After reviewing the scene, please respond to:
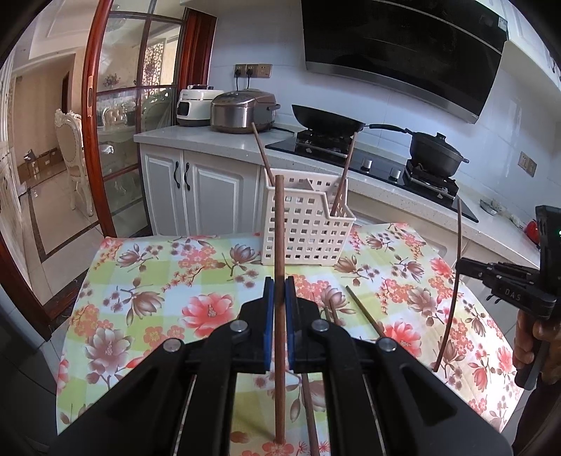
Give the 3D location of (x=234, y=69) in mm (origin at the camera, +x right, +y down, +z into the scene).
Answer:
(-284, -1022, 1068)

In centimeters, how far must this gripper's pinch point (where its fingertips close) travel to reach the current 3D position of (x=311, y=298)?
21.0

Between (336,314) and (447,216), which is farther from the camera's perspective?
(447,216)

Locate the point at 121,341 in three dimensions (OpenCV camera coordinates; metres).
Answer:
(-0.211, 0.147, 0.202)

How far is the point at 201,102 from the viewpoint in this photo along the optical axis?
95.7 cm

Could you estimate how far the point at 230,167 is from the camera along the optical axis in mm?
741

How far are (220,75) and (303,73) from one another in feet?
1.872

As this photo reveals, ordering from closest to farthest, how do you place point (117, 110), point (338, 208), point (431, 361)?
point (431, 361), point (338, 208), point (117, 110)

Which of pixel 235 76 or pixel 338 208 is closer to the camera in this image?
pixel 338 208

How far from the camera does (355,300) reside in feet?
1.064

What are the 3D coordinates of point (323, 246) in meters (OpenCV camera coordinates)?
(0.074, 0.026, 0.357)

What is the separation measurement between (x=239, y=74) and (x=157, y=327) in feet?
4.544

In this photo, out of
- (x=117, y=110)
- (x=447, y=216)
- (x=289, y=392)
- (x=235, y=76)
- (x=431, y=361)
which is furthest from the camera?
(x=235, y=76)

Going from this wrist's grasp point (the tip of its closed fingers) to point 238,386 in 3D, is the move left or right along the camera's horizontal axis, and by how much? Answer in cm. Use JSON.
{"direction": "left", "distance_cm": 4.7}

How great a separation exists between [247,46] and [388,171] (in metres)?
1.128

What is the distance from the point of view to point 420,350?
0.244 meters

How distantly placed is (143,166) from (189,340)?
109.1 centimetres

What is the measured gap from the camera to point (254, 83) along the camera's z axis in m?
1.076

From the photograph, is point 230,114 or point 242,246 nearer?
point 242,246

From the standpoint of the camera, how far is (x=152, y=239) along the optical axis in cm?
37.9

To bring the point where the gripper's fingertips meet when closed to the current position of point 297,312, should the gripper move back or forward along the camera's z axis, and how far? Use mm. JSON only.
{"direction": "back", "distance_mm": 42}

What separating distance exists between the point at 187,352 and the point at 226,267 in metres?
0.293

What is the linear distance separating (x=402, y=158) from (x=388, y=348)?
3.742 feet

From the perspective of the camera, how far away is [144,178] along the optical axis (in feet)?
3.340

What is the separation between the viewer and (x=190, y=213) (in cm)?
96.2

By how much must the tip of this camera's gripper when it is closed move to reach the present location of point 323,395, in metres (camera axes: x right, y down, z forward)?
(0.051, 0.157, 0.065)

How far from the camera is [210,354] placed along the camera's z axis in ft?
0.204
